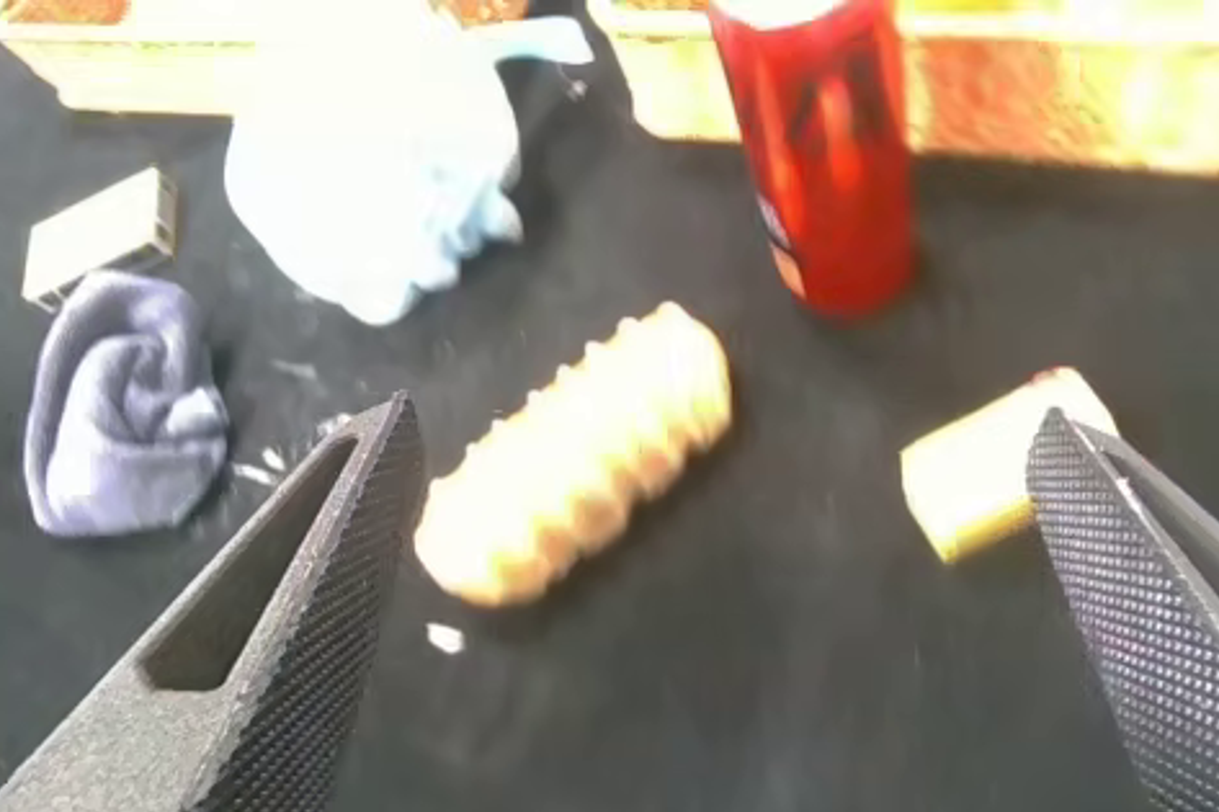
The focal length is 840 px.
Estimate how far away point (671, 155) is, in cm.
41.4
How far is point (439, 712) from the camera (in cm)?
33.0
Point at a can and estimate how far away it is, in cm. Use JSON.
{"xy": [807, 50], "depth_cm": 23.6}
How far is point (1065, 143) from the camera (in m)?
0.338
